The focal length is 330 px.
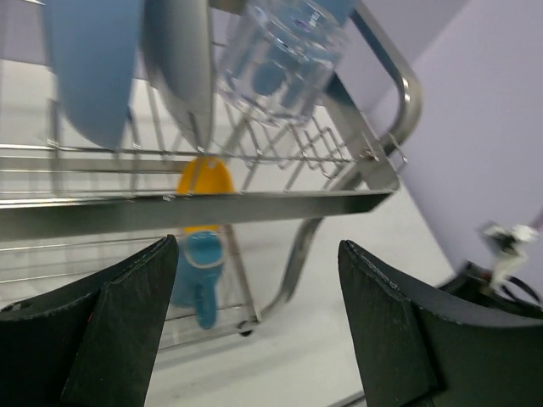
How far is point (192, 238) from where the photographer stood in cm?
39.2

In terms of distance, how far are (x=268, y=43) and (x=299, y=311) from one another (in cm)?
48.6

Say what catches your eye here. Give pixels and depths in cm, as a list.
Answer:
- mug (197, 271): 38.2 cm

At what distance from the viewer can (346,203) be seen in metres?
0.24

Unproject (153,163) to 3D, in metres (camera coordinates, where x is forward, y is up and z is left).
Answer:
(0.548, 0.070, 0.192)

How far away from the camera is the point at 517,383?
0.154ft

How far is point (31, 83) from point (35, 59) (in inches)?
2.34

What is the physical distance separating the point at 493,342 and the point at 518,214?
879 millimetres

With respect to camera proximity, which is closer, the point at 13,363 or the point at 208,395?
the point at 13,363

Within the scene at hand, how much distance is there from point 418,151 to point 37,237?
38.57 inches

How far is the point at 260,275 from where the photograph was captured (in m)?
0.59

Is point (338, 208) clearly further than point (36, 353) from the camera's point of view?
Yes

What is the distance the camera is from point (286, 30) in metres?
0.19

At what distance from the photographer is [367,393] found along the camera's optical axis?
107mm

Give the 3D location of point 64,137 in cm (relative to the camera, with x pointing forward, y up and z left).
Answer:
(56.2, 11.6, 35.1)

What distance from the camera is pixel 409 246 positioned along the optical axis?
810mm

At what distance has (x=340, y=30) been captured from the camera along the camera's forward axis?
21.2 centimetres

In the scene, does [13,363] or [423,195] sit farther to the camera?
[423,195]
